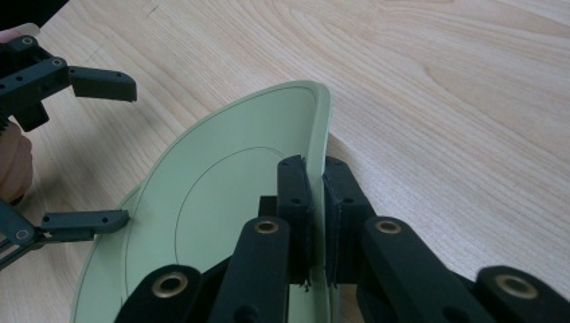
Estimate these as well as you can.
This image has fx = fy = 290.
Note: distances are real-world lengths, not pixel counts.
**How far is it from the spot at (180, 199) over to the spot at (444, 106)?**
Roughly 15.7 cm

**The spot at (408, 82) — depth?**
Roughly 16.8 cm

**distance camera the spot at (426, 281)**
Roughly 5.3 cm

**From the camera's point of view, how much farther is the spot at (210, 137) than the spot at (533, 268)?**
Roughly 6.4 cm

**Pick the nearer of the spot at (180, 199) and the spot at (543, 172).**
The spot at (543, 172)

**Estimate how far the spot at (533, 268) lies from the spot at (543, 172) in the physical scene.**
Roughly 4.2 cm

